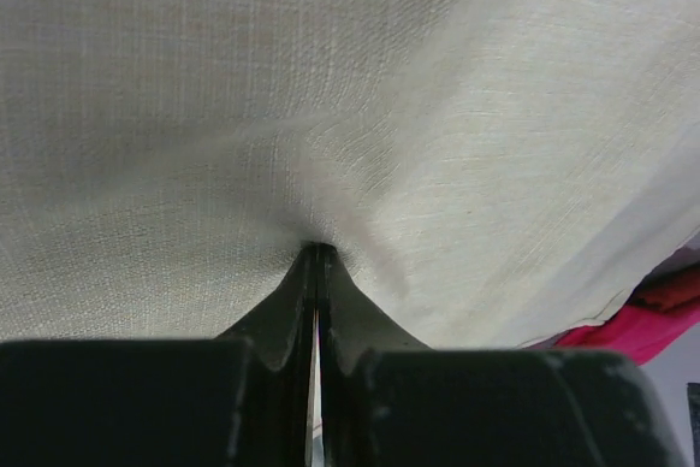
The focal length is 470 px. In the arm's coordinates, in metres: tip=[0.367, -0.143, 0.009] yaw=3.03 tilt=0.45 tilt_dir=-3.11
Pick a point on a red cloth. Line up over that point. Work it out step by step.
Red cloth: pixel (642, 330)
Spot straight below the gripper: (316, 255)
Error right in the image ≈ 0.323 m
Error up in the image ≈ -0.285 m
Image right, in the arm's axes = (cos(yaw), sin(yaw)) = (cos(3.03), sin(3.03)) = (-0.994, 0.111)
Image up, in the arm's axes = (-sin(yaw), cos(yaw)) = (-0.111, -0.994)
Move = error right · image right + error up · image up = 0.323 · (-0.994, 0.111) + (-0.285) · (-0.111, -0.994) = (-0.289, 0.319) m
Target = tip + move = (0.367, -0.143) + (-0.289, 0.319) = (0.078, 0.176) m
Length of the move = √((-0.289)² + 0.319²) = 0.430 m
Lined up already (within 0.02 m)? 0.430 ≥ 0.02, so no
